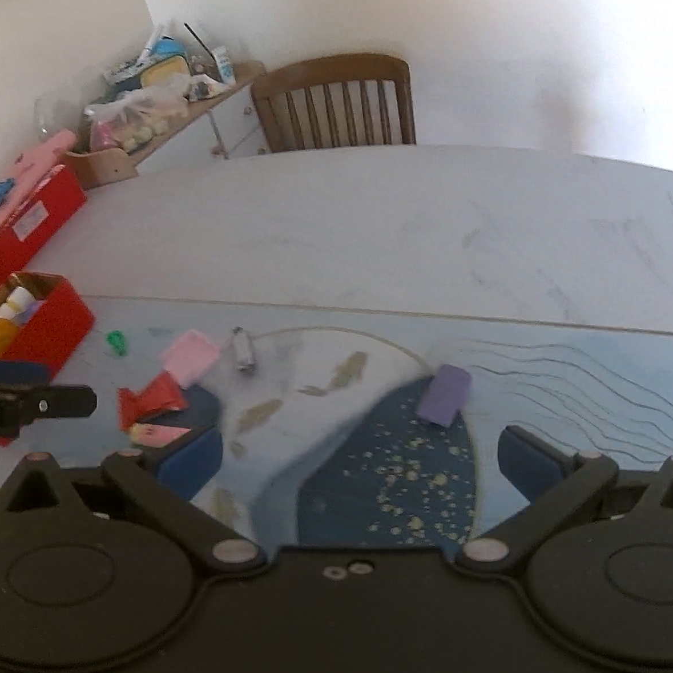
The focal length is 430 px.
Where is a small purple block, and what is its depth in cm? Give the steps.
Position in the image: (445, 397)
Opposite edges: (429, 386), (463, 406)
Apparent size = sqrt((463 - 429)^2 + (406 - 386)^2) = 39 px
Actual size: about 2.4 cm
Distance from the camera = focal length * actual size / apparent size = 430 * 2.4 / 39 = 26.5 cm
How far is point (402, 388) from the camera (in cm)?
27.5
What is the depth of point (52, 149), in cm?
57.1
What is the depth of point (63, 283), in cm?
35.6
